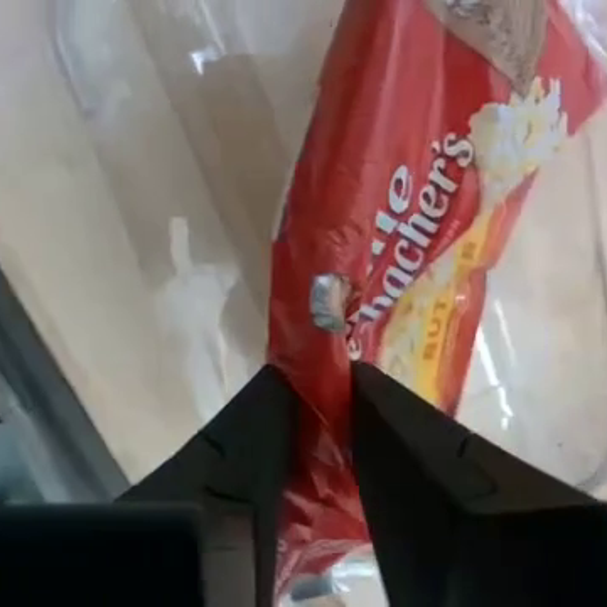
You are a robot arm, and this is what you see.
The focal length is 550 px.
With the gripper as reference, the red packet located at (x=415, y=253) sits to the right.
Seen from the hand camera, aiming at the red packet located at (x=415, y=253) calls for a shift up.
Measured from the camera, the red packet located at (x=415, y=253) is 103 millimeters away.
